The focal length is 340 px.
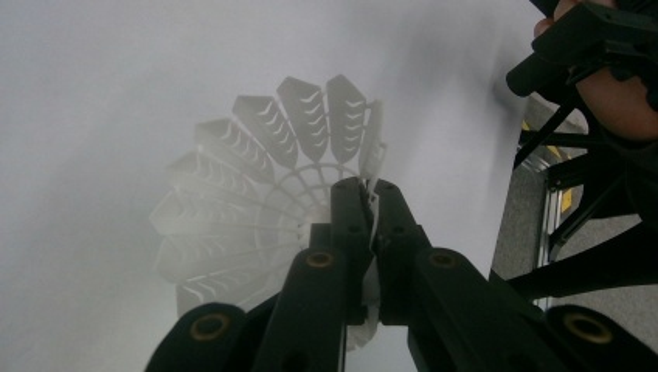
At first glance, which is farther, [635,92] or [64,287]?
[635,92]

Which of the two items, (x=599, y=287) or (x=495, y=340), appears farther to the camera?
(x=599, y=287)

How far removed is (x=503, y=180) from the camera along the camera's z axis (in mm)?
253

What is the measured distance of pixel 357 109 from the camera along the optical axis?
12.8 cm

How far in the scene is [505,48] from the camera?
0.996 ft

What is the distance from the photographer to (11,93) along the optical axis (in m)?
0.145

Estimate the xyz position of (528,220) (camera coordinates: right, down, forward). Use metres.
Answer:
(0.724, 0.126, 1.219)

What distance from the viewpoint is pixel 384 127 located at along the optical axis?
22.2 cm

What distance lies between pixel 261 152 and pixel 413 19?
193 millimetres

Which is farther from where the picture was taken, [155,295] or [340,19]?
[340,19]

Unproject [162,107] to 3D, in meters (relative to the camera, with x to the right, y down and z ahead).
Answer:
(-0.084, -0.040, 0.169)

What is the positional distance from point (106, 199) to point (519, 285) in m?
0.549

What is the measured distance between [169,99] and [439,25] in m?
0.221

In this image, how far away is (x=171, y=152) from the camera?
0.539 ft

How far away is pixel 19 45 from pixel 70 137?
0.161 feet

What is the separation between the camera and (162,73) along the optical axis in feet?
0.572

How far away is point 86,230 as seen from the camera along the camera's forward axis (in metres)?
0.141
